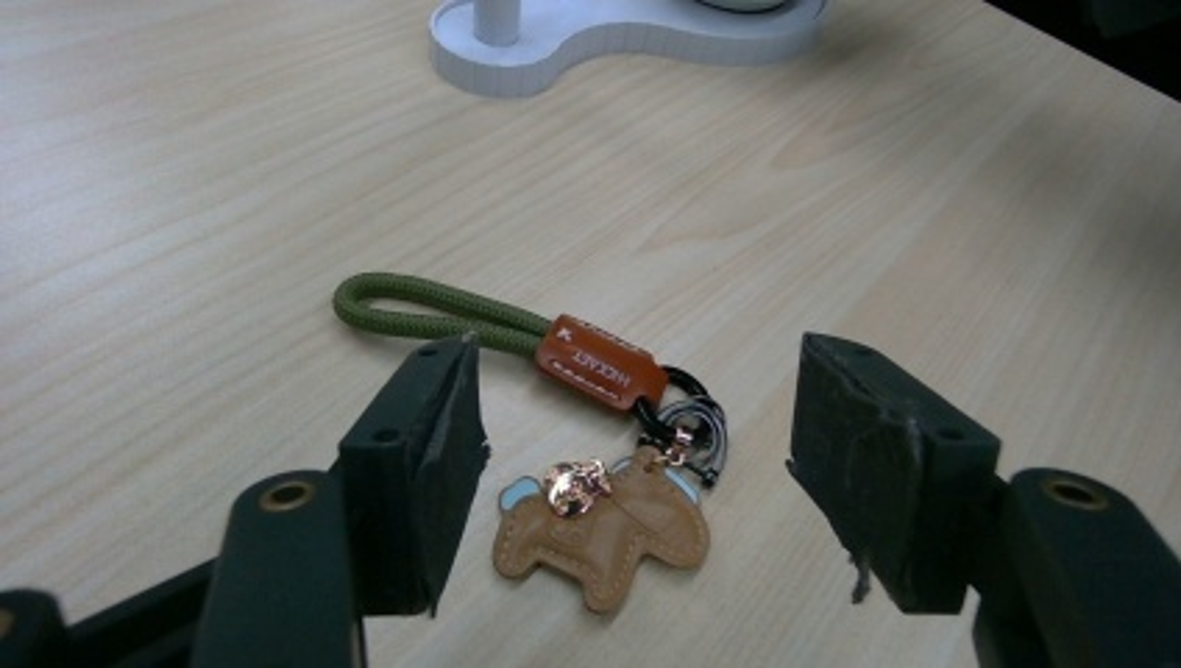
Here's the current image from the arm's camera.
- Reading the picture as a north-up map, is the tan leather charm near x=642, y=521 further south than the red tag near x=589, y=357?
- Yes.
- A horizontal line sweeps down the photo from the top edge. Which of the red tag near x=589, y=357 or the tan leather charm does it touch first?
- The red tag.
